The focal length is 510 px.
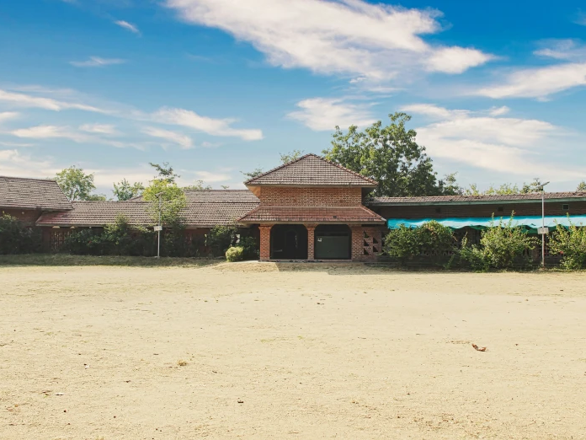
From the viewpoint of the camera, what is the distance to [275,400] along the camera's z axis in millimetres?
4791

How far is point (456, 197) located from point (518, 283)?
969cm

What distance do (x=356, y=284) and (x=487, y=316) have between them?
690 cm

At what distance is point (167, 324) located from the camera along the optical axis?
8.91 m

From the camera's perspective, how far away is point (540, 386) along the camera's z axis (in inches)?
204

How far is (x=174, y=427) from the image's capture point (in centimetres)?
412

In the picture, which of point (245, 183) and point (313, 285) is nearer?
point (313, 285)

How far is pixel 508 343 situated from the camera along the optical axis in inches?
288

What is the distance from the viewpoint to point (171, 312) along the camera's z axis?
10.3m

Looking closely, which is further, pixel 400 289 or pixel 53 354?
pixel 400 289

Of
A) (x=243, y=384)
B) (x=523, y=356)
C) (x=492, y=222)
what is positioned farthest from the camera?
(x=492, y=222)

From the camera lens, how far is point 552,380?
540cm

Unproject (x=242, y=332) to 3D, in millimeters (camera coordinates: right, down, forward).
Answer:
(-799, 1796, 8173)

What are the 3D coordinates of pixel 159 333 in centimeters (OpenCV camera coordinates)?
(-209, 178, 807)

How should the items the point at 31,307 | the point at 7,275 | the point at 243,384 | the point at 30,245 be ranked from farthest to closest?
the point at 30,245 → the point at 7,275 → the point at 31,307 → the point at 243,384

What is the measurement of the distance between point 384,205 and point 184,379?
71.7 ft

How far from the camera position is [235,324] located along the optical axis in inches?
349

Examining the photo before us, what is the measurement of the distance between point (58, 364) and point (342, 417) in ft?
11.8

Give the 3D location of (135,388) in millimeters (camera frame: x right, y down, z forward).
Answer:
(-1575, 1687, 5166)

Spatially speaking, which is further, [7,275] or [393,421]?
[7,275]

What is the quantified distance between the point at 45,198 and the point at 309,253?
17715mm

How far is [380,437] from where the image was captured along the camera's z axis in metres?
3.93

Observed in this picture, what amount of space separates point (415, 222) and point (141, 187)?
45.1 meters
